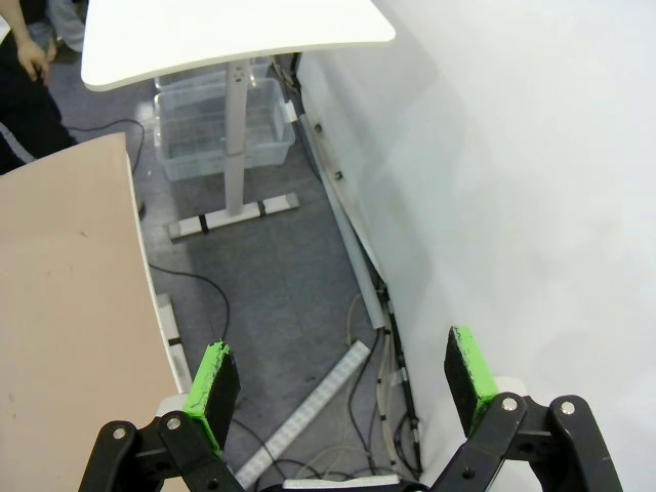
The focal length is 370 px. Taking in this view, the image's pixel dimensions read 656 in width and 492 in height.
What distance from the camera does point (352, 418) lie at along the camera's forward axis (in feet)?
3.87

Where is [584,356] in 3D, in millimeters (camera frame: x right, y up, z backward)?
(489, -197, -576)

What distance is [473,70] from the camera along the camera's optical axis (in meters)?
0.70

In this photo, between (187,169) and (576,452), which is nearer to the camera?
(576,452)

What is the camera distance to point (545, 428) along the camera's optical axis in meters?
0.08

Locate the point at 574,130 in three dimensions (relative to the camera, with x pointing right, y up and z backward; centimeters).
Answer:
(42.6, 21.1, -52.4)

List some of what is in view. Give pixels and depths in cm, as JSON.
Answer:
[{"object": "beige table", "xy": [60, 267], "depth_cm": 36.7}, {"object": "white wall", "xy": [533, 186], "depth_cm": 64.2}]

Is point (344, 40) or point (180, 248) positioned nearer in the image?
point (344, 40)

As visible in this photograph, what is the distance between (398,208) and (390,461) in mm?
858

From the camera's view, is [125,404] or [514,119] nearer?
[125,404]

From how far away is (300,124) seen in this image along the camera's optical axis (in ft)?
5.18

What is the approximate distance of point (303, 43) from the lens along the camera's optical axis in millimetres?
582

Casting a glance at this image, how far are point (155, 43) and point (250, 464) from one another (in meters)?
1.17

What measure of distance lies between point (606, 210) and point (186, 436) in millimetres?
662

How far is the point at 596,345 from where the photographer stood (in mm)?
550

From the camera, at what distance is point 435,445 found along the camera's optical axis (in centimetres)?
106.1

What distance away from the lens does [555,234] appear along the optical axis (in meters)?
0.62

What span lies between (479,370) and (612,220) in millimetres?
582
